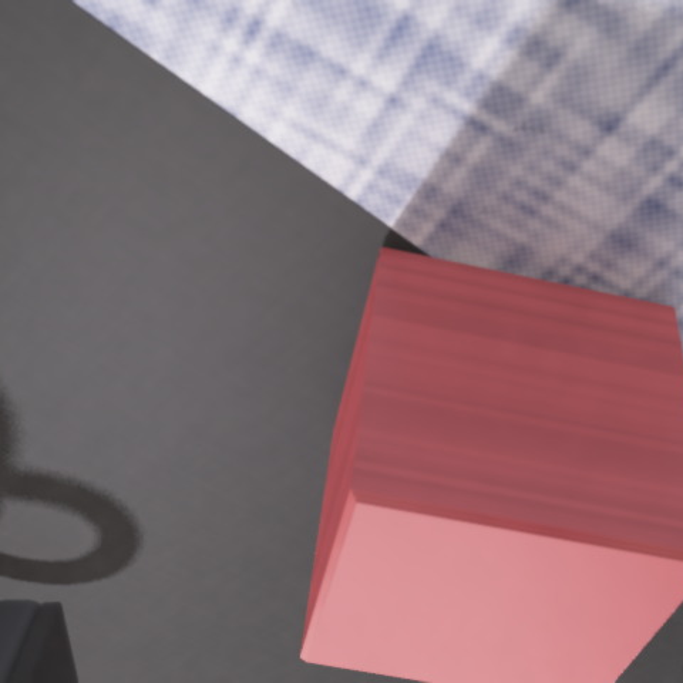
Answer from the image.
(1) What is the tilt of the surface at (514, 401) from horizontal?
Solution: 90 deg
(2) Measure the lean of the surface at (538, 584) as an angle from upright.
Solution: 90 deg
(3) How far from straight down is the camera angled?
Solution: 46 deg
